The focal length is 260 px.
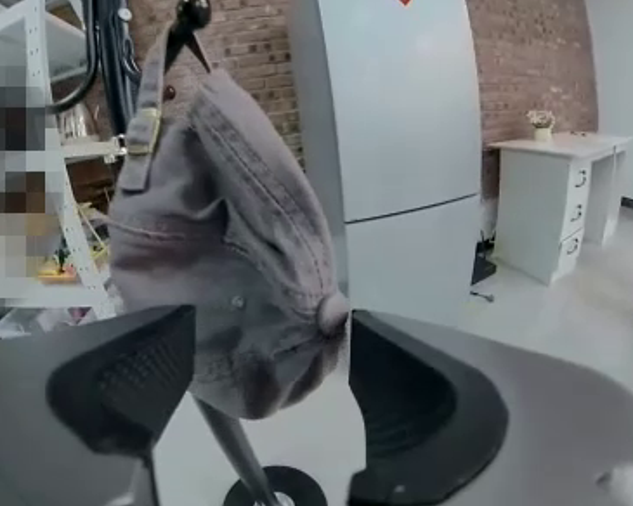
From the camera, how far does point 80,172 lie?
0.901 metres

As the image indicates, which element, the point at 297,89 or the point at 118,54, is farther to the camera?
the point at 297,89

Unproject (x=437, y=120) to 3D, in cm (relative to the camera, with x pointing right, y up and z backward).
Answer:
(37.2, 36.7, -67.6)

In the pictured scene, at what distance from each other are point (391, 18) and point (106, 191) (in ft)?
4.491

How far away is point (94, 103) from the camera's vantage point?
2.625 feet

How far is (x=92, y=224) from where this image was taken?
0.946 metres

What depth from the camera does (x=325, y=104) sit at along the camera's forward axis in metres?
0.652

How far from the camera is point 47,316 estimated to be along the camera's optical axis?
31.47 inches

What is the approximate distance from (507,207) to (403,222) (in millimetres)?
1098

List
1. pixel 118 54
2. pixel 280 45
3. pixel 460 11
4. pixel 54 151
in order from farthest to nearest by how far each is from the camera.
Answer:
1. pixel 280 45
2. pixel 460 11
3. pixel 54 151
4. pixel 118 54

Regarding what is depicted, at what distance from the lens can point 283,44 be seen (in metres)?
0.930

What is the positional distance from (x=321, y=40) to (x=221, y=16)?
72.7cm

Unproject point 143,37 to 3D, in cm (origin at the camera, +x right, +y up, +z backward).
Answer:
(-78.4, 95.7, -74.3)

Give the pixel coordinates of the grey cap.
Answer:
(224, 248)

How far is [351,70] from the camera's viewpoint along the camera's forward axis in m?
0.558

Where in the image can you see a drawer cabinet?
(561, 203)

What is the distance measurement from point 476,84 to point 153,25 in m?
1.364

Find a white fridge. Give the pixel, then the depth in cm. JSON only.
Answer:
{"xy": [391, 108], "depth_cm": 62.9}

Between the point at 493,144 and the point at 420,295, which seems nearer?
the point at 420,295

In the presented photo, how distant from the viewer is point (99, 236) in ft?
3.089
